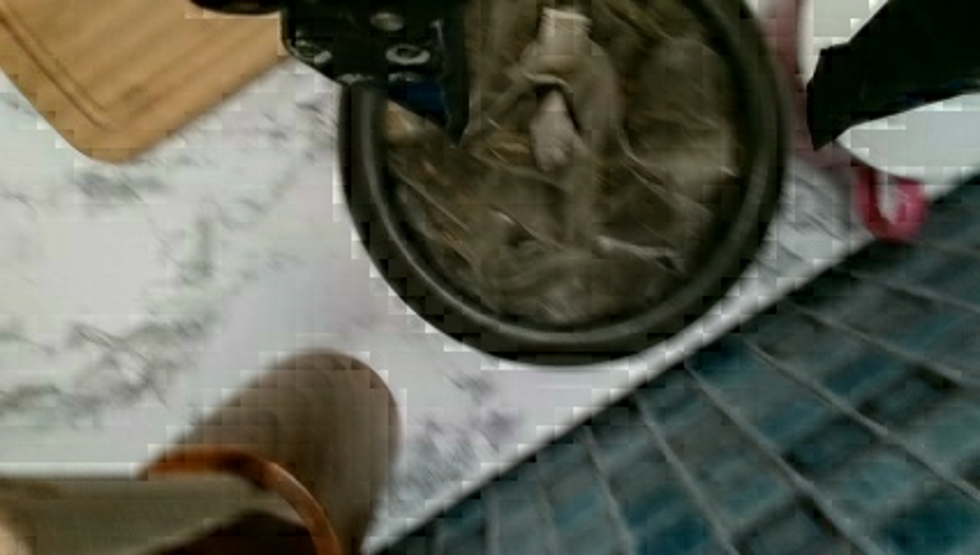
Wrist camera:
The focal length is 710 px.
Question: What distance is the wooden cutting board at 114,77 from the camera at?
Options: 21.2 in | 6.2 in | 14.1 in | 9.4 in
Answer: 14.1 in

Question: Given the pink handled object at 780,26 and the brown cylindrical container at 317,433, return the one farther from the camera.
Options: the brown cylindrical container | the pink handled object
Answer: the pink handled object

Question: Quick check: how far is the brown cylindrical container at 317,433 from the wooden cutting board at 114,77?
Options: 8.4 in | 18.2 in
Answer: 8.4 in

